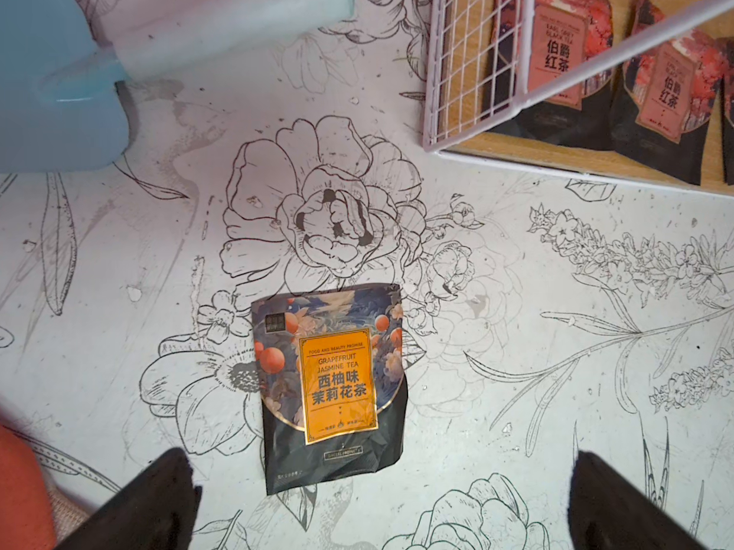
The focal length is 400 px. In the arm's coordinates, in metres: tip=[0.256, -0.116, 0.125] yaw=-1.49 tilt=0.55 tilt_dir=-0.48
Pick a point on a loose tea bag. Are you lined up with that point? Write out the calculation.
Loose tea bag: pixel (328, 389)
Where the gripper would land: (317, 356)
Offset right in the picture: about 0.006 m
Offset up in the picture: about -0.016 m
Picture right, in the arm's axes = (cos(yaw), sin(yaw)) = (cos(-1.49), sin(-1.49)) = (0.081, -0.997)
Picture up, in the arm's axes = (-sin(yaw), cos(yaw)) = (0.997, 0.081)
Move = offset right * picture right + offset up * picture up = 0.006 * (0.081, -0.997) + (-0.016) * (0.997, 0.081) = (-0.015, -0.007) m
Target = tip + move = (0.256, -0.116) + (-0.015, -0.007) = (0.241, -0.123) m
Distance to move = sqrt((-0.015)^2 + (-0.007)^2) = 0.017 m
Lined up (within 0.02 m)? 0.017 < 0.02, so yes
